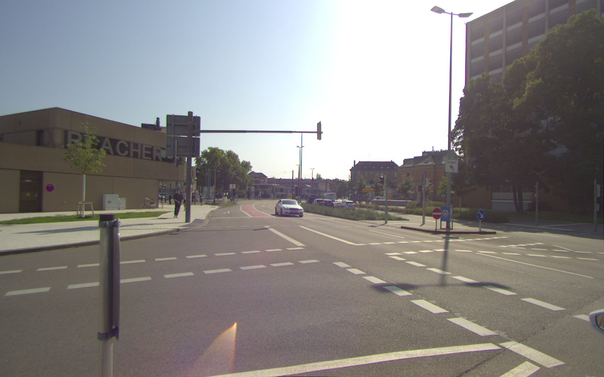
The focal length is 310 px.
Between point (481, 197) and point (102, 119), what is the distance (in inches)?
2071

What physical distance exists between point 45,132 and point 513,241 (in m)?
30.5

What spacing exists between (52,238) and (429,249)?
11.4 meters

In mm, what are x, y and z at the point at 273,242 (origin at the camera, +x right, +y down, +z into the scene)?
(-949, 1509, 9429)

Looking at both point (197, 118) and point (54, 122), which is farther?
point (54, 122)

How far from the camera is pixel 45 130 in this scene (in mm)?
23205

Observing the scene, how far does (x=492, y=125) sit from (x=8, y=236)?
3877cm

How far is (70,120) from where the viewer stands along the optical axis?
78.6 feet

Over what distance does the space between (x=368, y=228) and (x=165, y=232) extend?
30.0 feet

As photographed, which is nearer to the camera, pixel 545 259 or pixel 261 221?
pixel 545 259

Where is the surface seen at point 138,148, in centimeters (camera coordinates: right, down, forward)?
(-1577, -389, 2944)

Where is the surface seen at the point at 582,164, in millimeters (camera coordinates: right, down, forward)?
(24923, -2233, 27723)

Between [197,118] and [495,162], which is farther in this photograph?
[495,162]

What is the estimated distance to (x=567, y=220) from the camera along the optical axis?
2667 centimetres

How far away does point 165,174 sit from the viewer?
32.5 meters

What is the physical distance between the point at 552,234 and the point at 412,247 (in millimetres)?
11976

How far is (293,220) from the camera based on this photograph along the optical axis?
18480mm

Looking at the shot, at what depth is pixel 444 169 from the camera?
17.7 meters

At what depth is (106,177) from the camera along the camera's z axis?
26716mm

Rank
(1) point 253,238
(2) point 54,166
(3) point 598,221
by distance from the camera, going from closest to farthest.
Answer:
1. (1) point 253,238
2. (2) point 54,166
3. (3) point 598,221

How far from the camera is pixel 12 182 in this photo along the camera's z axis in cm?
2078

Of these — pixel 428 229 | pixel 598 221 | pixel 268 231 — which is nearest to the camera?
pixel 268 231

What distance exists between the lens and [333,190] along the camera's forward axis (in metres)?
58.2
